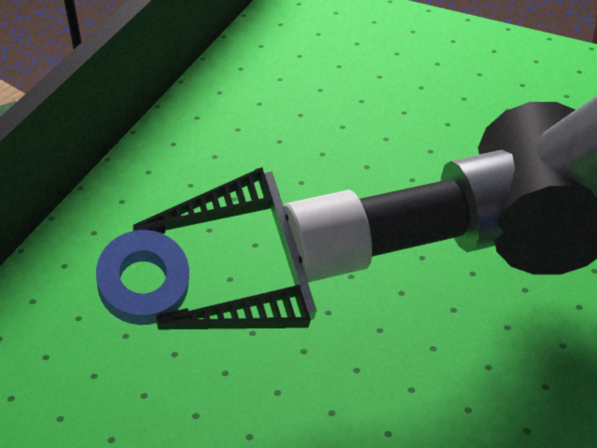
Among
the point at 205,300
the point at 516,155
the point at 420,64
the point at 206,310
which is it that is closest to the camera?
the point at 206,310

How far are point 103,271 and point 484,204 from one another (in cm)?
27.0

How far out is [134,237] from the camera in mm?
790

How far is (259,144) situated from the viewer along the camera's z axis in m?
1.08

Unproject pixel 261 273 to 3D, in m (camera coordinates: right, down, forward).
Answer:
(-0.031, 0.042, 0.954)

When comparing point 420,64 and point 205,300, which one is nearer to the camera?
point 205,300

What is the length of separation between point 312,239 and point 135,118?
378mm

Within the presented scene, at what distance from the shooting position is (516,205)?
0.81m

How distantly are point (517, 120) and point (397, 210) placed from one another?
0.404 ft

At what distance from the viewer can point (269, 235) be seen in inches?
38.91

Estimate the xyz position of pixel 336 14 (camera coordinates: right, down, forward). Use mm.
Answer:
(41, -227, 1243)

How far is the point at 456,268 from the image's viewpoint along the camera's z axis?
953mm

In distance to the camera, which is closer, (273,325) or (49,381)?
(273,325)

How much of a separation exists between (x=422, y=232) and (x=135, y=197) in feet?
1.05

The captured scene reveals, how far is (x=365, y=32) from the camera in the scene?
1217 mm

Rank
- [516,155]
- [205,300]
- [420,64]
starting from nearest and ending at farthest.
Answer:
[516,155] → [205,300] → [420,64]

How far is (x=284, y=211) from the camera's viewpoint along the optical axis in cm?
81.5

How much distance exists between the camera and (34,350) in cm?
89.9

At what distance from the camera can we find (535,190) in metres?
0.80

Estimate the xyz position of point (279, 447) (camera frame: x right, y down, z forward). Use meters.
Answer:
(-0.014, 0.161, 0.825)

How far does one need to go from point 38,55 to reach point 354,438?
200.1 centimetres

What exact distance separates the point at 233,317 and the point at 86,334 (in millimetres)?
180

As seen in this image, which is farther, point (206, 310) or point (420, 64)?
point (420, 64)
